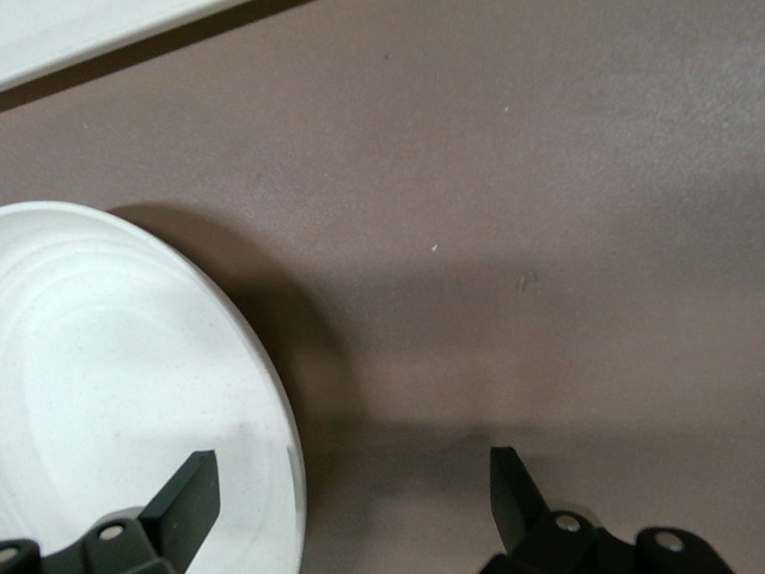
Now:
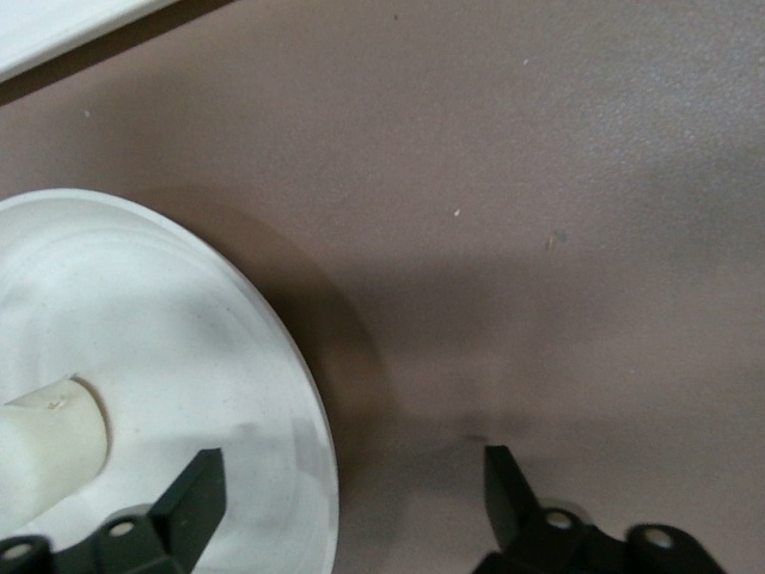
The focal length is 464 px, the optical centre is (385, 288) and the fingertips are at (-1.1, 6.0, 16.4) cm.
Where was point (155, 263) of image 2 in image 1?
[142, 274]
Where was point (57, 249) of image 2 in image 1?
[49, 254]
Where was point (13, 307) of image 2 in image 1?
[2, 308]
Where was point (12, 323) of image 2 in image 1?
[2, 323]
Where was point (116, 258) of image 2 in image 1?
[105, 267]
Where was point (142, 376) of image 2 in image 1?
[124, 383]
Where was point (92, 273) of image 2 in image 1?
[81, 279]
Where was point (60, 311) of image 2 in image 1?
[48, 314]
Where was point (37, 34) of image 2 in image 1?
[43, 47]
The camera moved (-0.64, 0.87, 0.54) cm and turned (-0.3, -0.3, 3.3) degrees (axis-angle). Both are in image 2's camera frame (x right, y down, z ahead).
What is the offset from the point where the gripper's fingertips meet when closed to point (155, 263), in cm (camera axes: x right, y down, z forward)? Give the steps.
Same point in image 1: (142, 274)
Lens distortion: small
Without the rotation = (142, 274) rotated by (0.3, 0.3, -3.3) degrees = (145, 286)
Disparity in y = 286 − 263 = 23 px
Pixels from centre = 286 − 288 = -2 px
Depth = (focal length × move down − pixels from centre × move ahead) / disparity = (464 × 0.87 − (-2) × 0.54) / 23 = (403.68 − (-1.08)) / 23 = 404.76 / 23 = 17.6 cm
Right of the camera = (x − centre x) × depth / focal length = (155 − 385) × 17.6 / 464 = -8.7 cm
Down from the camera = (y − centre y) × depth / focal length = (263 − 288) × 17.6 / 464 = -0.9 cm
From the fingertips = (right, down, depth) − fingertips = (-8.7, -0.9, 17.6) − (-1.1, 6.0, 16.4) = (-7.6, -6.9, 1.2) cm
Would the fingertips close on that exact spot? no
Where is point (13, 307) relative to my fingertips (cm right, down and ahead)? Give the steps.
Same point in image 1: (2, 308)
Lens distortion: small
Without the rotation = (2, 308) rotated by (0.3, 0.3, -3.3) degrees = (8, 327)
Disparity in y = 327 − 307 = 20 px
Pixels from centre = 327 − 288 = 39 px
Depth = (focal length × move down − pixels from centre × move ahead) / disparity = (464 × 0.87 − 39 × 0.54) / 20 = (403.68 − 21.06) / 20 = 382.62 / 20 = 19.1 cm
Right of the camera ≈ -15.5 cm
Down from the camera ≈ 0.8 cm
From the fingertips = (right, down, depth) − fingertips = (-15.5, 0.8, 19.1) − (-1.1, 6.0, 16.4) = (-14.4, -5.2, 2.7) cm
Would the fingertips close on that exact spot? no
